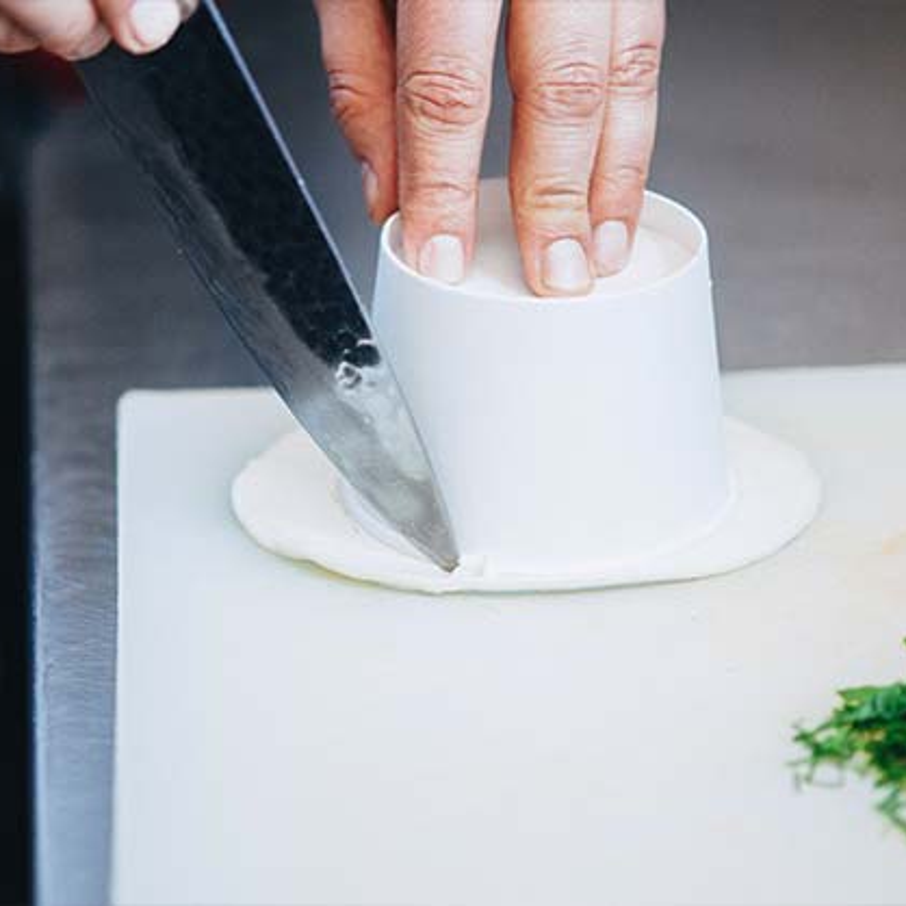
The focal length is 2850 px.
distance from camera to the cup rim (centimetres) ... 62.2
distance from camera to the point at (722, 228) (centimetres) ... 81.7
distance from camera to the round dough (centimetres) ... 65.2
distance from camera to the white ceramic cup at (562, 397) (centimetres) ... 62.3
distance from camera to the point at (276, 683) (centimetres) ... 62.2
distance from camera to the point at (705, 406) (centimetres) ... 64.7
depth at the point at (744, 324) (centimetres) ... 77.1
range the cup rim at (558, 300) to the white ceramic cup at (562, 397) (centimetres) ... 2.1
